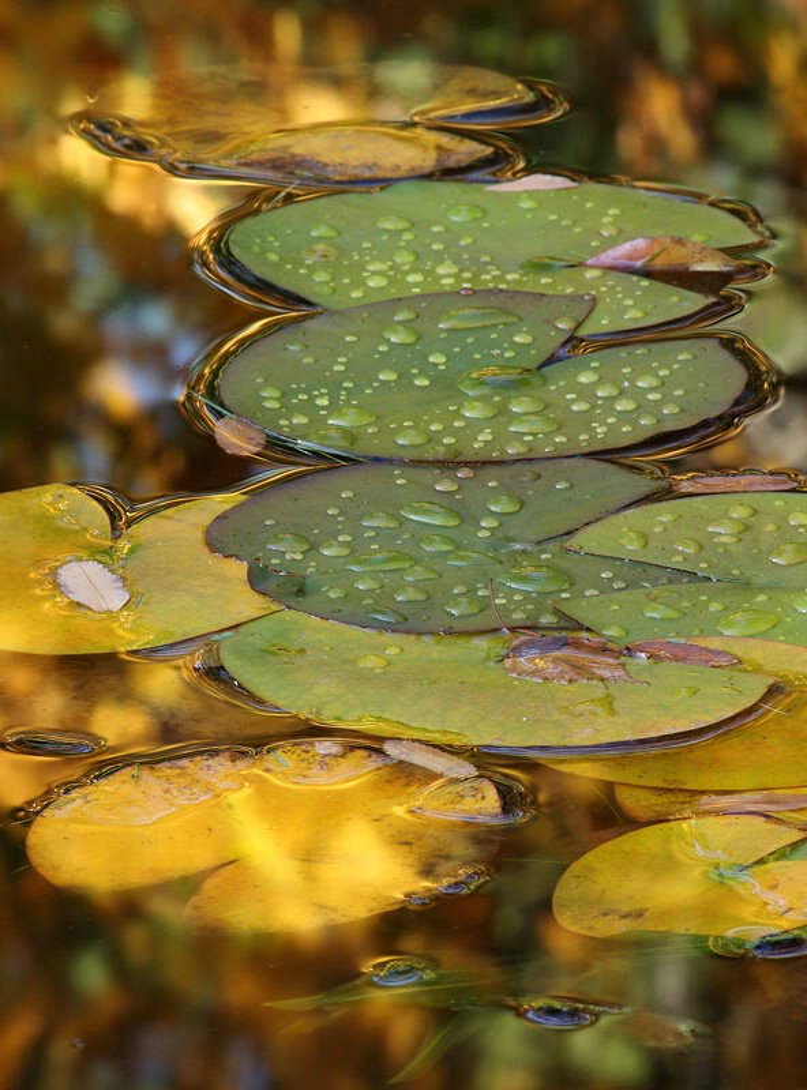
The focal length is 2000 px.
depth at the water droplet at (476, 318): 77.1 cm
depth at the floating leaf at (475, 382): 72.9 cm
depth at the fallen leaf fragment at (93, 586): 62.7 cm
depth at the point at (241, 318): 79.7 cm
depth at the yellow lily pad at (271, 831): 54.3 cm
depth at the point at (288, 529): 64.5 cm
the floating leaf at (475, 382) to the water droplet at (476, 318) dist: 5.1 cm
